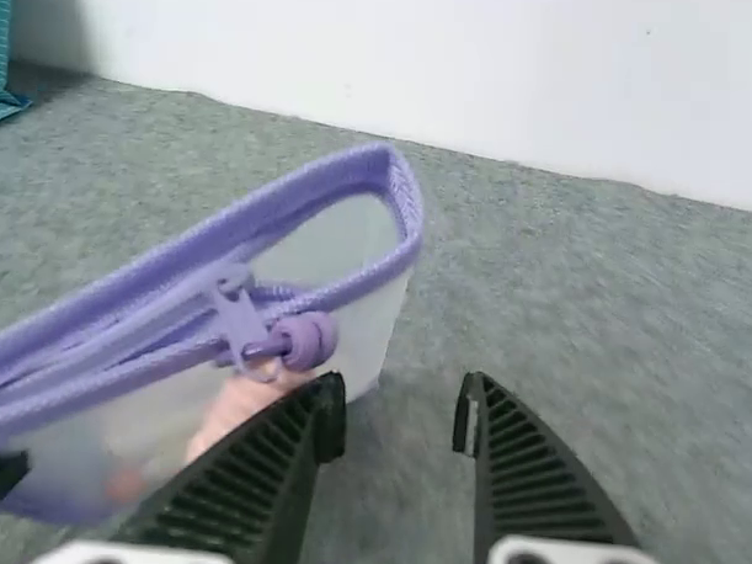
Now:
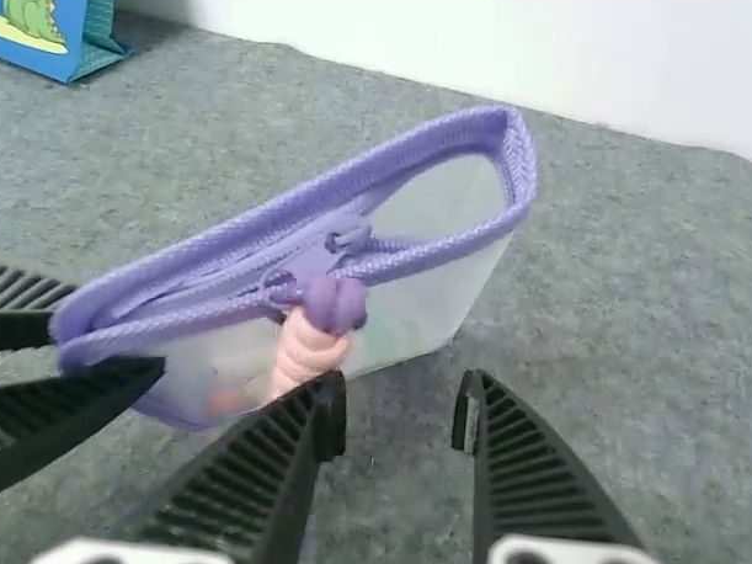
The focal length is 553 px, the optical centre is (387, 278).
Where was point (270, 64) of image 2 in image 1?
[181, 112]
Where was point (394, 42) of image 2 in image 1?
[307, 88]
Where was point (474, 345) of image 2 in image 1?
[403, 389]
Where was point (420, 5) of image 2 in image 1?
[330, 52]
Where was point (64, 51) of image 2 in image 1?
out of view
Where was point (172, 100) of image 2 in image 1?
[75, 152]
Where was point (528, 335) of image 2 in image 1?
[455, 374]
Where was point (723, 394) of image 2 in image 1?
[644, 416]
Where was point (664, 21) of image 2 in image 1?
[560, 64]
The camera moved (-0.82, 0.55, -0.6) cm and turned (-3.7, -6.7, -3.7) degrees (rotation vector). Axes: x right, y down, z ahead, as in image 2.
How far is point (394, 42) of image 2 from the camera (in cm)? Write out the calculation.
In image 1: (307, 88)
Lens distortion: small
Without the rotation = (307, 88) rotated by (3.7, 6.7, 3.7) degrees = (385, 46)
Disparity in x = 385 - 394 = -9 px, too small to triangulate
Depth ≈ 53.4 cm
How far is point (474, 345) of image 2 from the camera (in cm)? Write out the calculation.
In image 1: (403, 389)
Lens distortion: small
Without the rotation = (403, 389) rotated by (3.7, 6.7, 3.7) degrees = (462, 356)
Disparity in x = 462 - 474 = -12 px
Pixels from centre = 462 - 387 = 75 px
Depth = (focal length * move right - pixels from centre * move ahead) / disparity = (553 * (-0.82) - 75 * (-0.6)) / (-12) = (-453.46 - (-45)) / (-12) = -408.46 / (-12) = 34.0 cm
